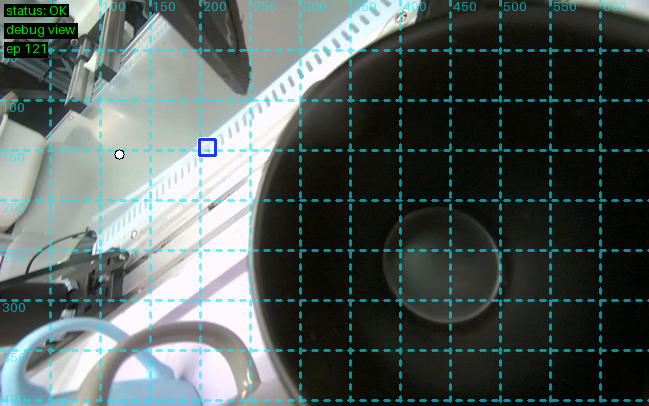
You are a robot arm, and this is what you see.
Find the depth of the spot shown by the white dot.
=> 36.4 cm
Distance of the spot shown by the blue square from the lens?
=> 26.4 cm
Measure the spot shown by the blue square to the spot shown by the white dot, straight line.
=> 21.9 cm
